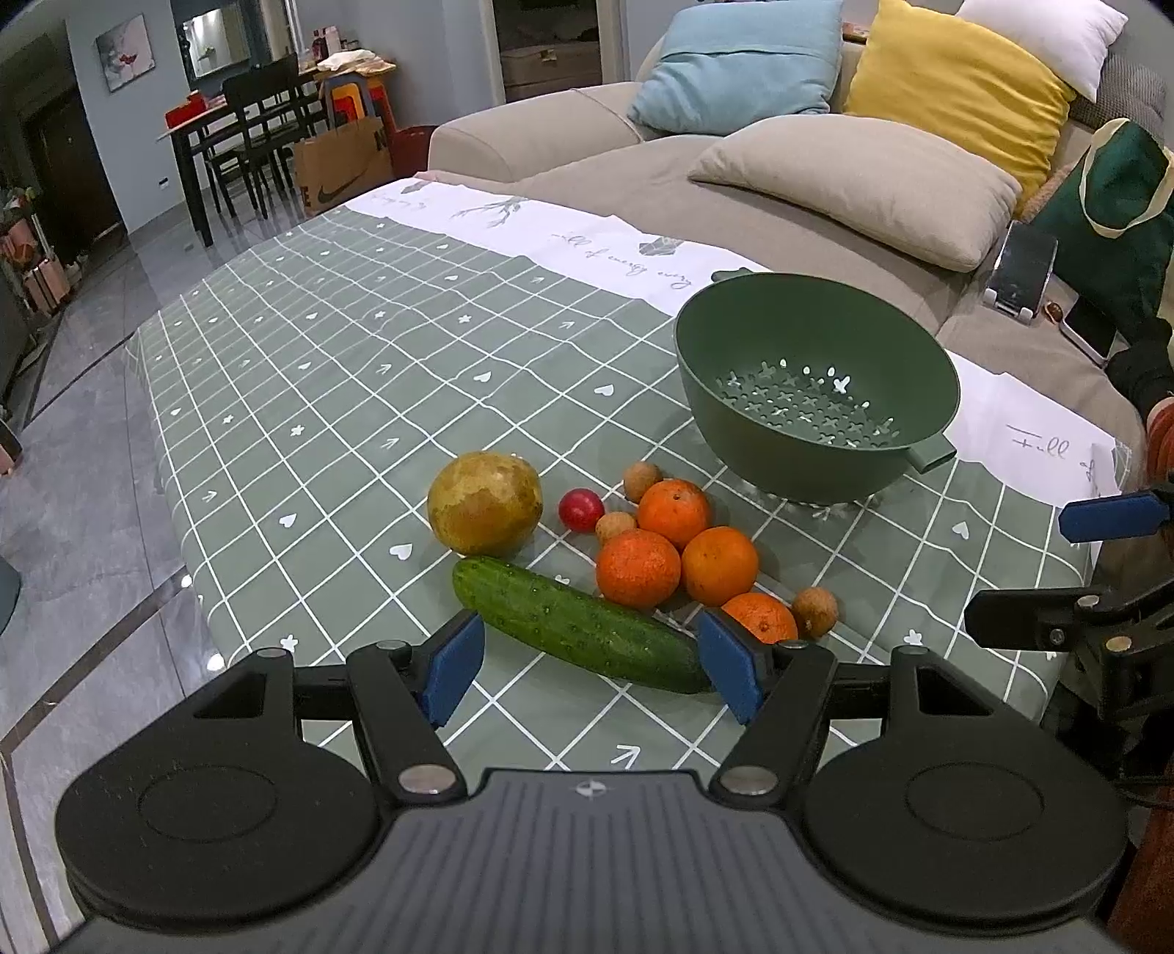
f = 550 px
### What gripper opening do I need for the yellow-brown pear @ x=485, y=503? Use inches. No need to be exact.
3 inches

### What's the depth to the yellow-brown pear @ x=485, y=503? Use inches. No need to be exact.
12 inches

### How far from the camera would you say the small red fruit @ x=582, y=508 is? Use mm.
325 millimetres

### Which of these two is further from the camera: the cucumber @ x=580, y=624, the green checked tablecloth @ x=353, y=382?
The green checked tablecloth

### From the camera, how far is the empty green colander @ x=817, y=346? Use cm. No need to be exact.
41 centimetres

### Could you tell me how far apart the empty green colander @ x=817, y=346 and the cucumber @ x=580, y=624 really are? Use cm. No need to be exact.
30 centimetres

